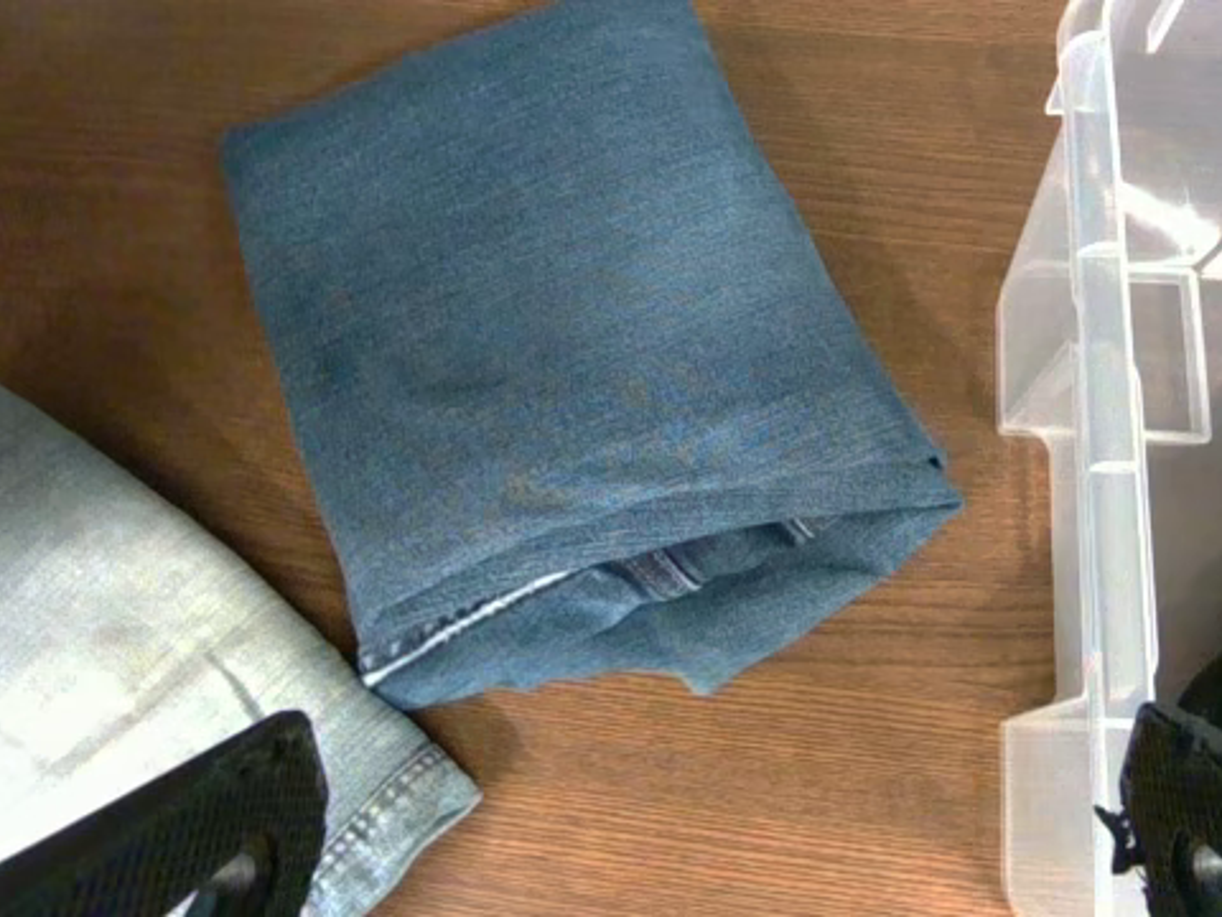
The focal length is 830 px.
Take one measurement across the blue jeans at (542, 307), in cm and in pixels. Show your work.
Actual size: about 25.4 cm
Edge pixels: (433, 49), (704, 689)
Size in the image = sqrt((704 - 433)^2 + (689 - 49)^2) = 695 px
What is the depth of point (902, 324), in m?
0.329
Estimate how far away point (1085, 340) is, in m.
0.177
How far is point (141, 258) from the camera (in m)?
0.355
